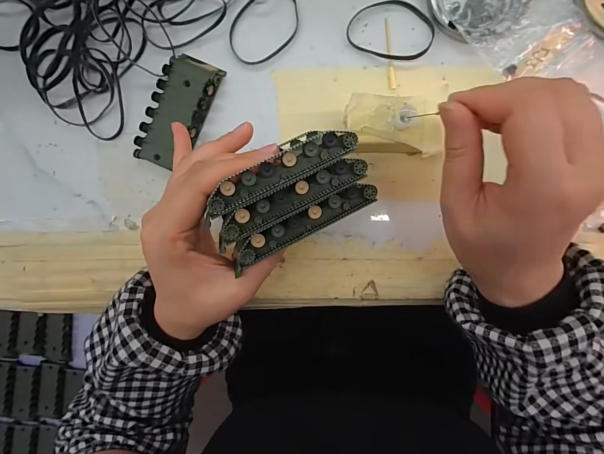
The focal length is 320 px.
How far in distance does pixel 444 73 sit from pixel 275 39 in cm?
14.3

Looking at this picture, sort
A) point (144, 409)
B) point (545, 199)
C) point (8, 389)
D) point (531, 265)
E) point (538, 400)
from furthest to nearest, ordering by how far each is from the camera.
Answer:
1. point (8, 389)
2. point (144, 409)
3. point (538, 400)
4. point (531, 265)
5. point (545, 199)

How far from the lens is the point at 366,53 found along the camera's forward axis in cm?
26.6

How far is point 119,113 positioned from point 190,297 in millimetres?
190

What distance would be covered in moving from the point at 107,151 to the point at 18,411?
533mm

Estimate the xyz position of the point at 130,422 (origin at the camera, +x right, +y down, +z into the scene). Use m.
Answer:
(-0.150, 0.171, 0.278)

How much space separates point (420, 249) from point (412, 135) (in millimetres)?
92

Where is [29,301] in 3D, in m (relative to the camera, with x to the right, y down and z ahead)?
(-0.249, 0.068, 0.290)

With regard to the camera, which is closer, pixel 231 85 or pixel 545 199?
pixel 545 199

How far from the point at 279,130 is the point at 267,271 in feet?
0.426

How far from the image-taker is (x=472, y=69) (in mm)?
253

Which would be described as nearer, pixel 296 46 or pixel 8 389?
pixel 296 46

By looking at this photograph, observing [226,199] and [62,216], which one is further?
[62,216]

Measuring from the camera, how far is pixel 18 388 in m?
0.523

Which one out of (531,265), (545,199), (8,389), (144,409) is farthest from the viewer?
(8,389)

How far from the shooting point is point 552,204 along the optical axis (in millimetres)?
141

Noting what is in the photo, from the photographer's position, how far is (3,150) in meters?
0.287

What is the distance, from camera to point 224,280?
7.57 inches

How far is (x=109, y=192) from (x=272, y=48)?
0.192 metres

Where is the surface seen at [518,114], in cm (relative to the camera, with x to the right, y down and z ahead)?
(9.4, -4.9, 13.9)

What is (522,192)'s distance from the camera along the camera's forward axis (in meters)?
0.147

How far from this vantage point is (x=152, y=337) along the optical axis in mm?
216

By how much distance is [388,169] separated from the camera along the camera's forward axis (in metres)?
0.268
